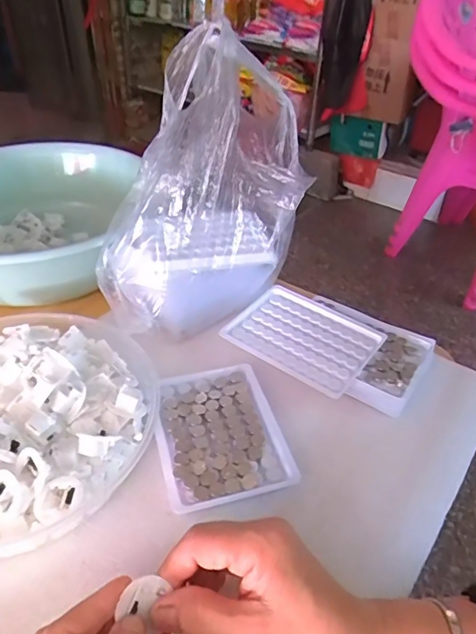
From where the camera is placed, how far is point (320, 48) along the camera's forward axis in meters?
2.212

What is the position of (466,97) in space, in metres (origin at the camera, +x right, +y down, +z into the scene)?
(0.726, -0.698, 1.591)

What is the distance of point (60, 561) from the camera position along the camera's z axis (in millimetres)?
334

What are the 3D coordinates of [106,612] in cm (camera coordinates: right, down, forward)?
(-6.8, 15.2, 25.7)

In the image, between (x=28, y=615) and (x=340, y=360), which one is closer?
(x=28, y=615)

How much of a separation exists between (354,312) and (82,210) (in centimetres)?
40.7

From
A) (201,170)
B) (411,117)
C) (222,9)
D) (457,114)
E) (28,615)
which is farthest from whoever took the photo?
(222,9)

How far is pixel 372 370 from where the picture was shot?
1.473 ft

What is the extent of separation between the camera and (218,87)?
0.389 m

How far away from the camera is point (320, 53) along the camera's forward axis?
7.352 feet

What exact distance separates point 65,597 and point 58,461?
0.292 feet

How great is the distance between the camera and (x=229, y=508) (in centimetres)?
35.9

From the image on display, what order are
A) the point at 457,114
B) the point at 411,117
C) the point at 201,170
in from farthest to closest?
the point at 411,117 > the point at 457,114 > the point at 201,170

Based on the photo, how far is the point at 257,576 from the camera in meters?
0.263

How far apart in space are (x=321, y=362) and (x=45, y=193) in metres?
0.453

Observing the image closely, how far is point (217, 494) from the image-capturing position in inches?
14.13

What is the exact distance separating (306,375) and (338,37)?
6.842 ft

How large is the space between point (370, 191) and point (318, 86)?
0.548m

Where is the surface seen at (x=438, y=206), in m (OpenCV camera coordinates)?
(0.867, -0.480, 2.166)

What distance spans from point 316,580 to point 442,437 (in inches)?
8.03

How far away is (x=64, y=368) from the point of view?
1.319 ft

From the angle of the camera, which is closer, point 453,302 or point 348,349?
point 348,349

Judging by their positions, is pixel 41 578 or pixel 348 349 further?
pixel 348 349
